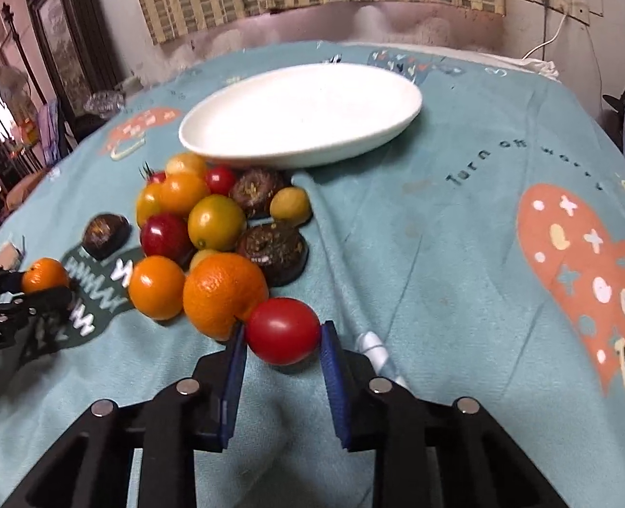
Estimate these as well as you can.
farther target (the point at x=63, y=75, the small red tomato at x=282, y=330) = the point at x=63, y=75
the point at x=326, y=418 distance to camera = 115 mm
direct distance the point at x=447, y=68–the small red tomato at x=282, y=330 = 404 mm
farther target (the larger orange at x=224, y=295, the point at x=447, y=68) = the point at x=447, y=68
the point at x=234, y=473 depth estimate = 100 mm
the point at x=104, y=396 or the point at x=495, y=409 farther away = the point at x=104, y=396
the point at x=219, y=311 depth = 128 mm
